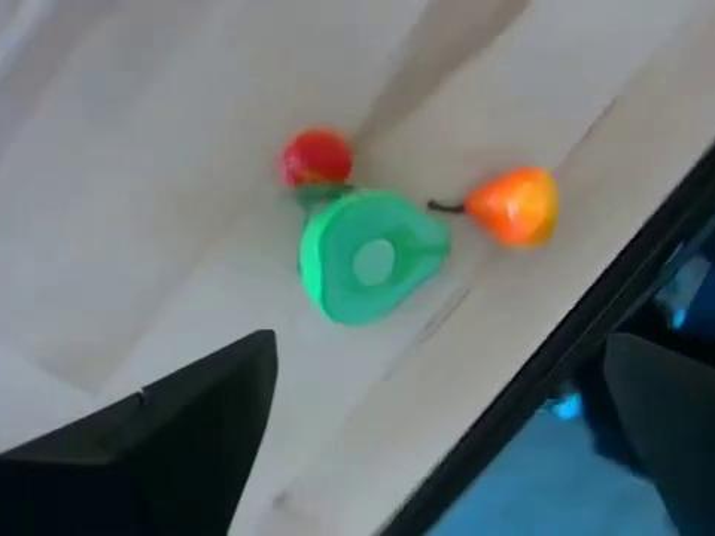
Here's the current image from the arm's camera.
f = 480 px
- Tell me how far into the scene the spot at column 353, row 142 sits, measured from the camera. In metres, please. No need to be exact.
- Approximately 0.20 m
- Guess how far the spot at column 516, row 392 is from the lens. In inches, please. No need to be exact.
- Approximately 10 in
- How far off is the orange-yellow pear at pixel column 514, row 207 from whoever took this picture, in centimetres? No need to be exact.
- Approximately 19 cm
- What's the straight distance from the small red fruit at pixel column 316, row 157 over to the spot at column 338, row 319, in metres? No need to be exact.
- Approximately 0.06 m
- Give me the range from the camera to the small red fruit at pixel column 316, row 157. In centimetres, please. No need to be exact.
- Approximately 19 cm
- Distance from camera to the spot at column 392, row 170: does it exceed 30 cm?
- Nope
